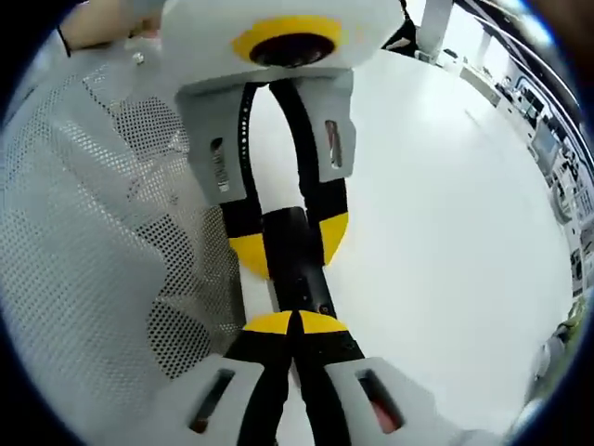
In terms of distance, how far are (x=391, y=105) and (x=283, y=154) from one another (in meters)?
0.227

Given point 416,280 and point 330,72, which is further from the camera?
point 416,280

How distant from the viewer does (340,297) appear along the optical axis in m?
0.140

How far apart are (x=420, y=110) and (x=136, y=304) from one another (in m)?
0.487

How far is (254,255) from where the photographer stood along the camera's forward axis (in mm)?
120

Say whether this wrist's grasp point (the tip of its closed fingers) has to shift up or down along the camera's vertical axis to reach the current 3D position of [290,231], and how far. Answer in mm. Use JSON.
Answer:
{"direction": "up", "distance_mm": 49}

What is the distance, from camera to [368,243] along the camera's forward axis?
15.9cm

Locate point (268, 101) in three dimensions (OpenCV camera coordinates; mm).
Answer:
(-39, -182, 254)

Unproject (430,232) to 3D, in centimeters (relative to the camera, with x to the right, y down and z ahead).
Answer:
(13.5, 1.0, 16.2)

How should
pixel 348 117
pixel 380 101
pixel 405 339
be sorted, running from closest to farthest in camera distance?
pixel 348 117, pixel 405 339, pixel 380 101

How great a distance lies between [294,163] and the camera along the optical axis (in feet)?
0.644

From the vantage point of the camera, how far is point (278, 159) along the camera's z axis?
0.199 metres

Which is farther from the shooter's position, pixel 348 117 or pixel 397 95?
pixel 397 95

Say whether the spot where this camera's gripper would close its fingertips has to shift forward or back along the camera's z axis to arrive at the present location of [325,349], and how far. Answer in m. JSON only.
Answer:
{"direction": "back", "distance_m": 0.063}

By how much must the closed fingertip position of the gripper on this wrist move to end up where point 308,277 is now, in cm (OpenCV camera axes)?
(-0.2, -1.8, 0.0)

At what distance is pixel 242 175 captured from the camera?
92 mm

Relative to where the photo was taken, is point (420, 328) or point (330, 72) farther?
point (420, 328)

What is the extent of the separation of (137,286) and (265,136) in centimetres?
20.9

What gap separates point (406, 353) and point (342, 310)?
7.2 centimetres

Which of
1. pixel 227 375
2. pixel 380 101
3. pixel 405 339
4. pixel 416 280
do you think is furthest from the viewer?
pixel 380 101

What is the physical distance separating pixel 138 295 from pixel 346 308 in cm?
17.1

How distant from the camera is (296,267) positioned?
0.131 meters

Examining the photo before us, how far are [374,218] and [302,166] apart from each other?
10.0cm

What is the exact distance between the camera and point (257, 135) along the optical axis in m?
0.217

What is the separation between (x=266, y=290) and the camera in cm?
13.8

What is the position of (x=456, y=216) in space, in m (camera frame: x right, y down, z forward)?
(0.186, -0.006, 0.169)

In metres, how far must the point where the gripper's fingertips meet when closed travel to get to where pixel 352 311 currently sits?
0.036
